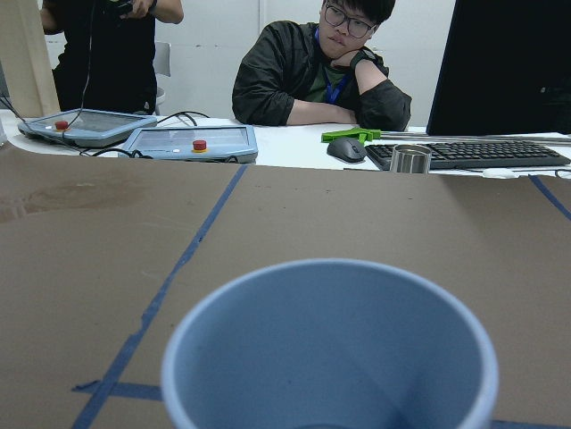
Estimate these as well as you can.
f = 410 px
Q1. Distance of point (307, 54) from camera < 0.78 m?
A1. No.

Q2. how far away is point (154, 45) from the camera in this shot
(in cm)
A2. About 167.1 cm.

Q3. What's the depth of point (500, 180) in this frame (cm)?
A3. About 56.6 cm.

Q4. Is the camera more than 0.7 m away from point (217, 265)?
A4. No.

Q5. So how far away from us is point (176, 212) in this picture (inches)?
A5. About 18.3 in.

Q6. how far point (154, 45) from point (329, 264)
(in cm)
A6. About 175.0 cm.

